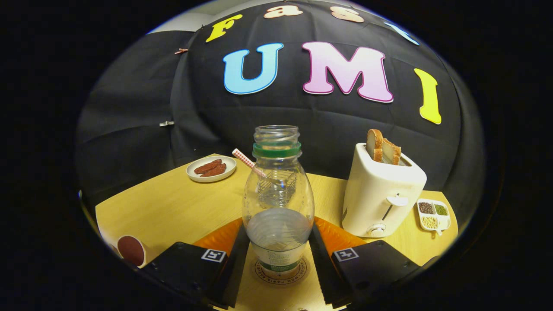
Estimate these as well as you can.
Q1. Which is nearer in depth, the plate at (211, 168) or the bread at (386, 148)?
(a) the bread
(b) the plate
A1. a

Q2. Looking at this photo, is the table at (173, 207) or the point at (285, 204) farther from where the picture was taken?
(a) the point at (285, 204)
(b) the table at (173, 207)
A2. b

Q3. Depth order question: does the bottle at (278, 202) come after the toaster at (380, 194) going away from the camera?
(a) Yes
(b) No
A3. b

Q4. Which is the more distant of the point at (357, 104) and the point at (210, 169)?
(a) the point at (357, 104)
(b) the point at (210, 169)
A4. b

